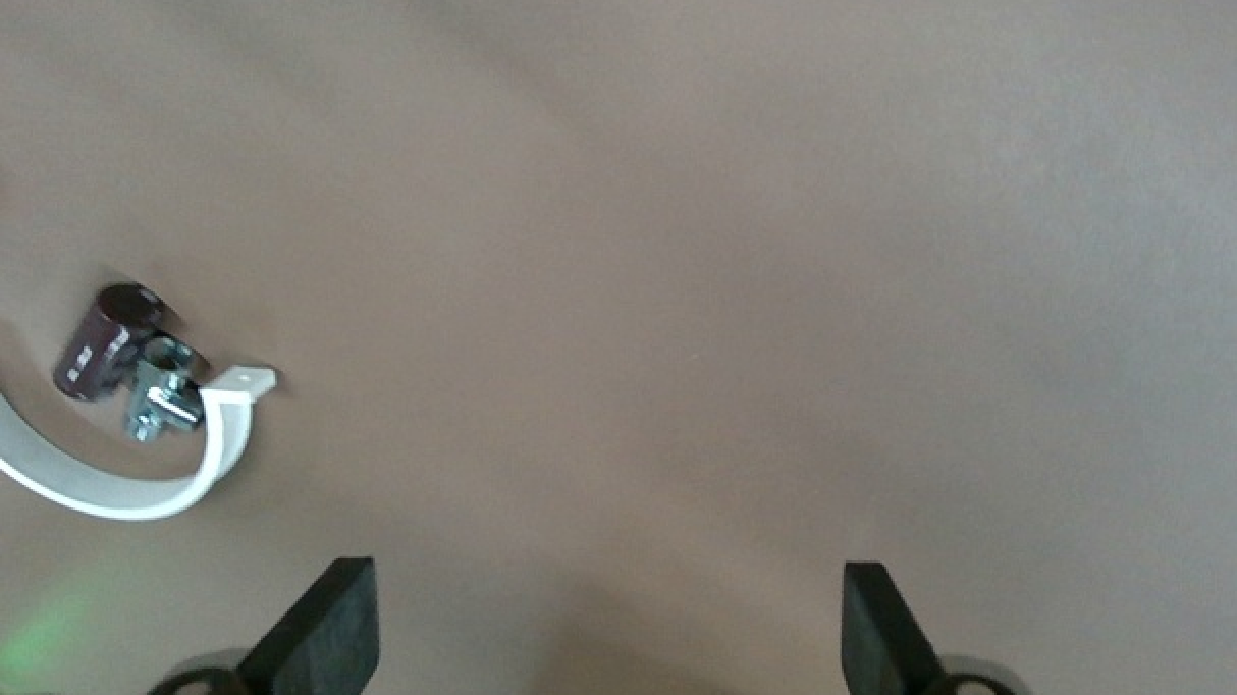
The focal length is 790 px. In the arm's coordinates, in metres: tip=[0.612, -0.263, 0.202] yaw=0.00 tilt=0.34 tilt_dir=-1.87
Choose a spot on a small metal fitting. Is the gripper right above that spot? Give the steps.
Small metal fitting: at (166, 400)
Where the gripper would land: (681, 263)
Gap right in the picture ≈ -0.262 m
Gap up in the picture ≈ -0.077 m
Picture right, in the arm's axes = (cos(yaw), sin(yaw)) = (cos(0.00), sin(0.00)) = (1.000, 0.000)
Picture up, in the arm's axes = (-sin(yaw), cos(yaw)) = (0.000, 1.000)
Move = gap right × picture right + gap up × picture up = -0.262 × (1.000, 0.000) + (-0.077) × (0.000, 1.000) = (-0.262, -0.077) m
New position = tip + move = (0.612, -0.263) + (-0.262, -0.077) = (0.350, -0.340) m
Length of the move = √((-0.262)² + (-0.077)²) = 0.273 m
Lined up (within 0.02 m)? 0.273 ≥ 0.02, so no
